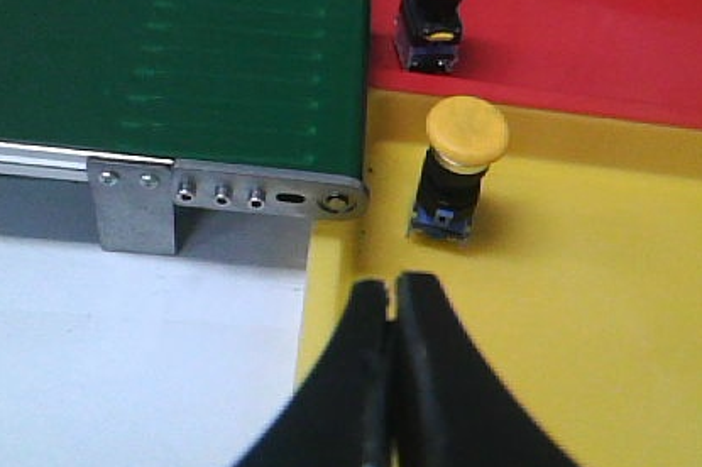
Prompt: To move the yellow button @ 464,126 farther from the middle of the picture, which way would it have to go, left or right?
Response: Right.

Prompt: Sorting the image centre and the yellow button @ 464,126 by x descending, which comes first, the centre or the object?
Response: The object.

